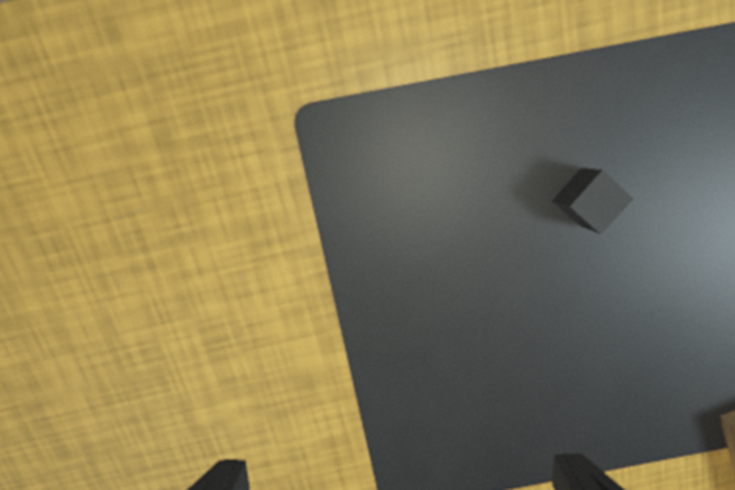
Input: Am I closer to the point at (x=390, y=103) or to the point at (x=52, y=255)?
Output: point at (x=390, y=103)
Input: What's the left-right and up-down distance between where the gripper is pointing and the cube at (x=592, y=198)? I need it in meters. A rough figure will do. Digits only. Count left and up as positive.
Output: [-0.12, +0.04]
Input: How far past the fingertips, in the pointing direction, is the cube at (x=592, y=198)? I need it in meters. A rough figure will do. Digits only.
Output: 0.19
